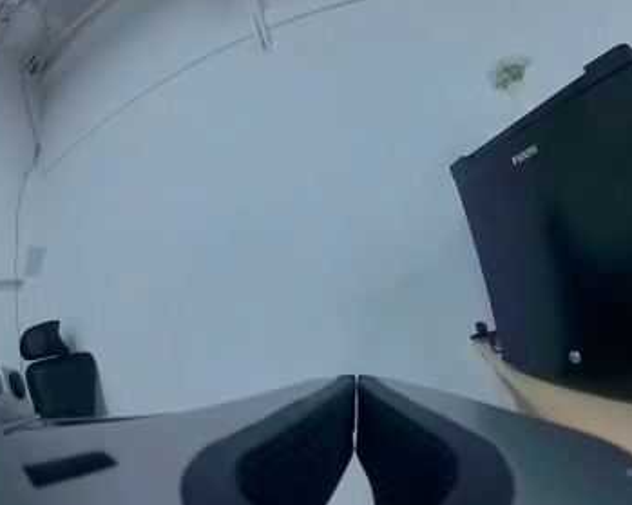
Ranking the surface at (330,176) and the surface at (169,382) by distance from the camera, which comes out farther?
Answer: the surface at (169,382)
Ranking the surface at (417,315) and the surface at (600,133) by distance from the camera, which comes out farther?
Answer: the surface at (417,315)
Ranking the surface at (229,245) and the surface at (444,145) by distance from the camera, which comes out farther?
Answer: the surface at (229,245)
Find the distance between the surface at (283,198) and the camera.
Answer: 92.4 centimeters
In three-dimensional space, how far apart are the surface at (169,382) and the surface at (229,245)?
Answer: 64.5 centimeters
